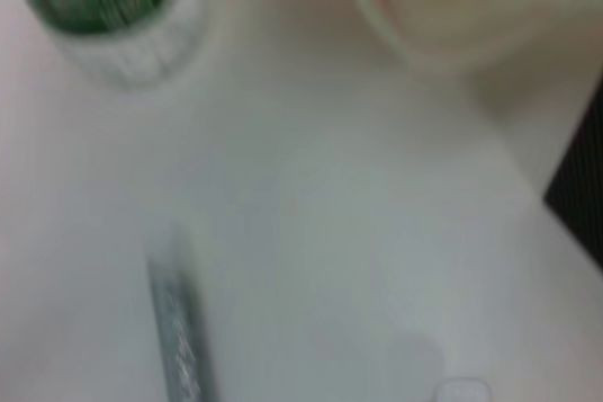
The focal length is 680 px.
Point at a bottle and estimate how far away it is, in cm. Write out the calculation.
Pixel: (129, 42)
Endpoints: (56, 43), (197, 43)
Apparent size = 197 - 56 = 141 px
True size ~ 5.0 cm
Distance = focal length * true size / apparent size = 680 * 5.0 / 141 = 24.1 cm
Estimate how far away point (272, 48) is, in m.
0.255
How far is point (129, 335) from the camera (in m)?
0.229
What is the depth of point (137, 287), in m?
0.234
